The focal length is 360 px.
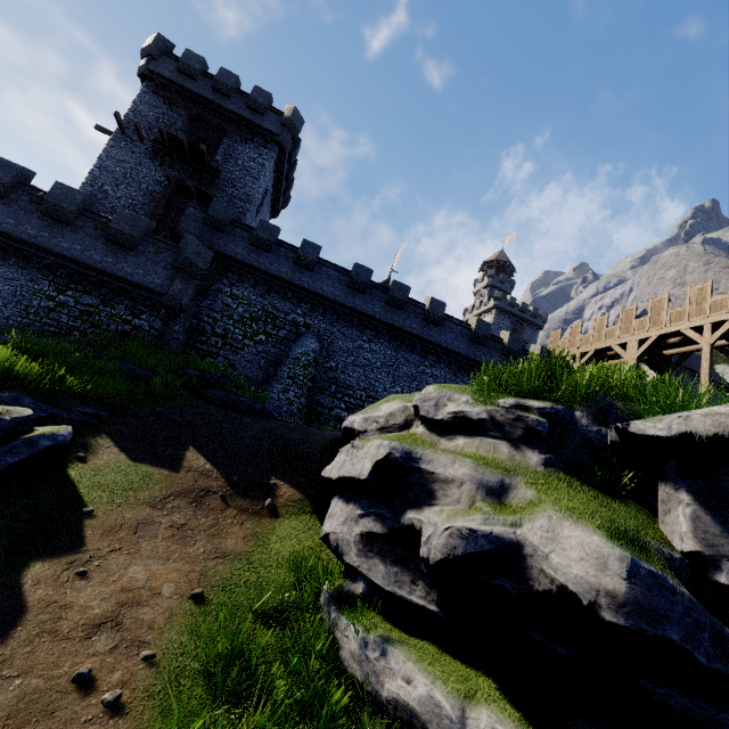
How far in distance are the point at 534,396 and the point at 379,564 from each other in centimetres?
458

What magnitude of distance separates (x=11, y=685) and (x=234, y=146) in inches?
1208

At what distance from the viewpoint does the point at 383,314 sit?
84.8 ft

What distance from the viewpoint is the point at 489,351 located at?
28.0 m

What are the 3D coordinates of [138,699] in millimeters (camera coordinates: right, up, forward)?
(-3114, -4620, 5020)

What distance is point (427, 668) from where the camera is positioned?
18.5 ft

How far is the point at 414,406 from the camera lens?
27.1ft

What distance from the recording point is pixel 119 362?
14.5 meters

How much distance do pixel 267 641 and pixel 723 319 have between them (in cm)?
2437

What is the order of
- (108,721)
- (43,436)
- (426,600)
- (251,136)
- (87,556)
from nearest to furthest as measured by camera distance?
1. (108,721)
2. (426,600)
3. (87,556)
4. (43,436)
5. (251,136)

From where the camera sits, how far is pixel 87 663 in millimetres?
5168

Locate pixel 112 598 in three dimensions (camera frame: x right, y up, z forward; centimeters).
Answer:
(-435, -403, 628)

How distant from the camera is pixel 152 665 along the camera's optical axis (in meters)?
5.52

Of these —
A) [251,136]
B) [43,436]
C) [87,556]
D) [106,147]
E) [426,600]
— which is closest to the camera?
[426,600]

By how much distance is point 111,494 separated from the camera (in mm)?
8836

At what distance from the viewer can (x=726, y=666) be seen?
4.22m

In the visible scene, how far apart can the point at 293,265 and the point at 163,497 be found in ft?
59.1

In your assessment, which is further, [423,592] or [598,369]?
[598,369]

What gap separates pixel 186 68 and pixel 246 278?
16.4 metres

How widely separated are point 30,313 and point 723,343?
36.6 m

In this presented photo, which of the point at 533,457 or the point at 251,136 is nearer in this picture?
the point at 533,457

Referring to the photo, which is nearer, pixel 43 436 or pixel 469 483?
pixel 469 483

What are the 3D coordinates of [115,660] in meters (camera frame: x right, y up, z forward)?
(-3.67, -4.36, 5.37)
